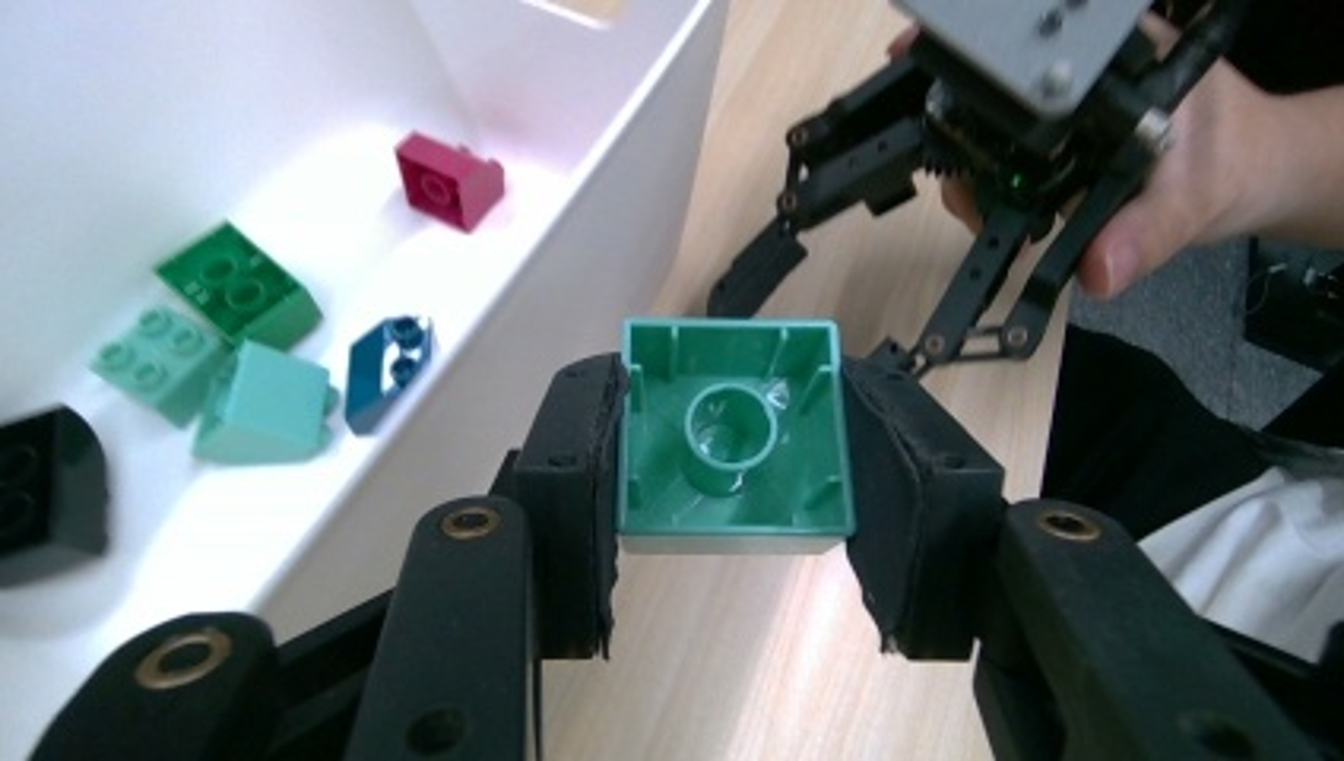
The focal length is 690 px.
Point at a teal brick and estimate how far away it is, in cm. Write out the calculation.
Pixel: (730, 429)
Edge pixels: (734, 549), (739, 321)
Apparent size = sqrt((739 - 734)^2 + (549 - 321)^2) = 228 px
Actual size: about 3.5 cm
Distance = focal length * actual size / apparent size = 690 * 3.5 / 228 = 10.6 cm
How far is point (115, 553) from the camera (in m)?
0.221
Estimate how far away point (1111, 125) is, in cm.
18.0
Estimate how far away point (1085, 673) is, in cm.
5.2
